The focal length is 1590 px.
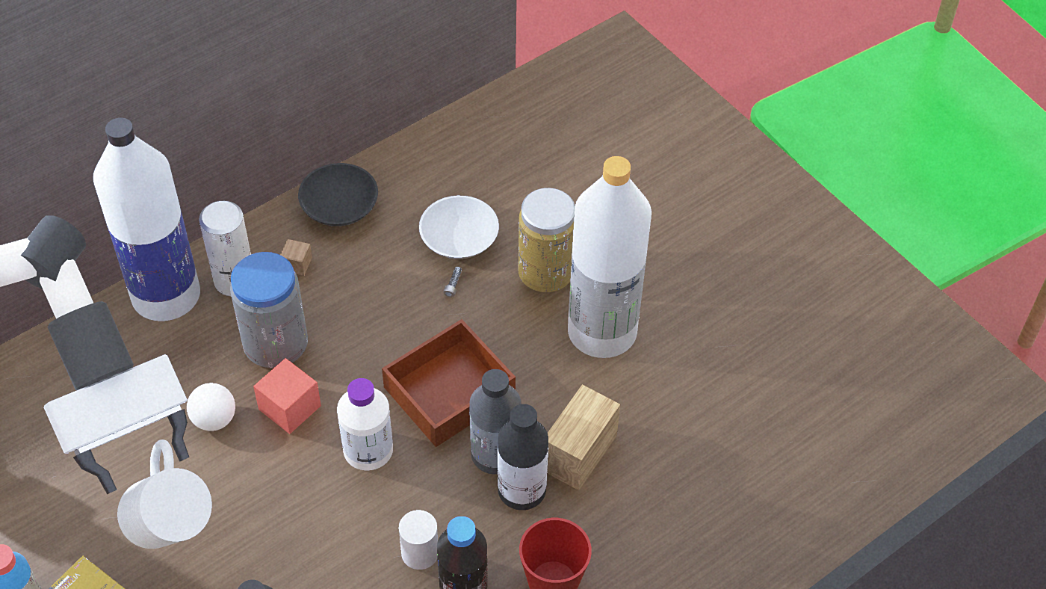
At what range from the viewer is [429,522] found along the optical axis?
1.773 meters

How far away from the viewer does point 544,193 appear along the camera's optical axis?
1.968 m

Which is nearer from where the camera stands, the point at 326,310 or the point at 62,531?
the point at 62,531

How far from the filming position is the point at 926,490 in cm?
187.5

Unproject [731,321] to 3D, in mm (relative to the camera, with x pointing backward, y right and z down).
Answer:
(-2018, 265, 35)

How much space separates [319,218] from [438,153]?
197mm

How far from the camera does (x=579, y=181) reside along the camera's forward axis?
2.154 meters

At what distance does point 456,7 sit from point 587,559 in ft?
3.713

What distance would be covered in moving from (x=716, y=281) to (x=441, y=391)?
391mm

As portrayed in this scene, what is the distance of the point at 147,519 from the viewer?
1.624 meters

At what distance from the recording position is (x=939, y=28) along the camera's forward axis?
2.662m

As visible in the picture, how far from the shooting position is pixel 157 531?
1.626 m

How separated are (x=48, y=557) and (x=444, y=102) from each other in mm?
1168

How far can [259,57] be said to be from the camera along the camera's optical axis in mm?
2347

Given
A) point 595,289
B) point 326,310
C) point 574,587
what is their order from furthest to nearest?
point 326,310
point 595,289
point 574,587

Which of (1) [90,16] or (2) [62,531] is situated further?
(1) [90,16]

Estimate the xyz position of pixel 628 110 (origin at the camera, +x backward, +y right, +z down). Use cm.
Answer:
(-223.3, 14.8, -25.7)
